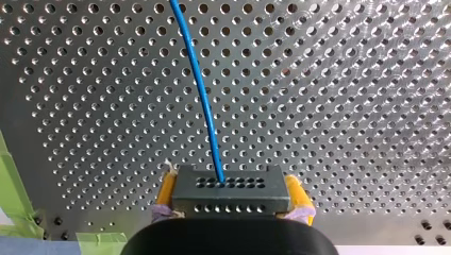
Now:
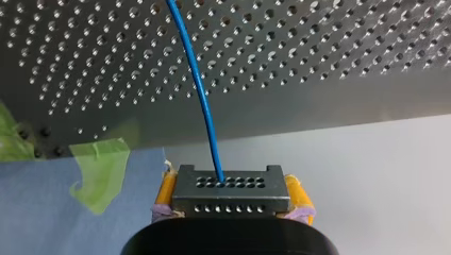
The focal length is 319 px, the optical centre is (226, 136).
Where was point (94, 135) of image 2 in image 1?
[100, 228]
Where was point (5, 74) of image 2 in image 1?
[38, 177]
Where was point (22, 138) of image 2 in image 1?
[36, 224]
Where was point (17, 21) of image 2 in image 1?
[62, 144]
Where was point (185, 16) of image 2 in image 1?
[197, 160]
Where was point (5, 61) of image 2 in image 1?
[42, 168]
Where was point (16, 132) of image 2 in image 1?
[32, 219]
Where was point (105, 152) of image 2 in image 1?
[106, 241]
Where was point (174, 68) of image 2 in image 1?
hidden
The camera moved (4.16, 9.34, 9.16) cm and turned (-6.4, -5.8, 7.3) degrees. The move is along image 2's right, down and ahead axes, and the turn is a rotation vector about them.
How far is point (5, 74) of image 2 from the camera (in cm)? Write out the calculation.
Same point in image 1: (38, 177)
Lens distortion: small
Corrected for the turn = (38, 177) rotated by (6.4, 5.8, -7.3) degrees = (85, 160)
Disparity in y = 160 - 74 = 86 px
Pixels from centre = 160 - 136 = 24 px
Depth = (focal length * move down - pixels from centre * move ahead) / disparity = (319 * 9.34 - 24 * 9.16) / 86 = (2979.46 - 219.84) / 86 = 2759.62 / 86 = 32.1 cm
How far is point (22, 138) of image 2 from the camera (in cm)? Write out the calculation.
Same point in image 1: (36, 224)
Lens distortion: small
Corrected for the turn = (36, 224) rotated by (6.4, 5.8, -7.3) degrees = (91, 203)
Disparity in x = 91 - 22 = 69 px
Pixels from centre = 91 - 226 = -135 px
Depth = (focal length * move right - pixels from centre * move ahead) / disparity = (319 * 4.16 - (-135) * 9.16) / 69 = (1327.04 - (-1236.6)) / 69 = 2563.64 / 69 = 37.2 cm
